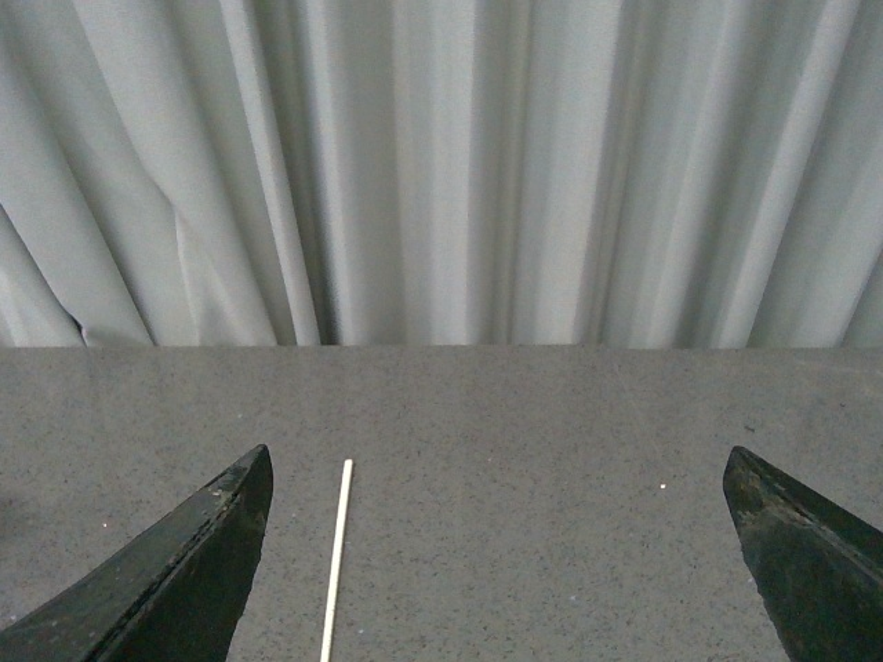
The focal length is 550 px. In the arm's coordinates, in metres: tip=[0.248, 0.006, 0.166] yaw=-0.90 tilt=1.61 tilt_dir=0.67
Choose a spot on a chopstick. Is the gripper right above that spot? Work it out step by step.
Chopstick: pixel (337, 560)
Spot straight below the gripper: below the picture
Gap right in the picture: about -0.095 m
Gap up in the picture: about 0.209 m
Picture right, in the arm's axes = (cos(yaw), sin(yaw)) = (cos(-0.90), sin(-0.90)) = (0.622, -0.783)
Picture up, in the arm's axes = (-sin(yaw), cos(yaw)) = (0.783, 0.622)
Move = gap right * picture right + gap up * picture up = -0.095 * (0.622, -0.783) + 0.209 * (0.783, 0.622) = (0.105, 0.204) m
New position = tip + move = (0.248, 0.006) + (0.105, 0.204) = (0.353, 0.210) m
Distance to move = sqrt(0.105^2 + 0.204^2) = 0.229 m
Lined up (within 0.02 m)? 0.229 >= 0.02, so no
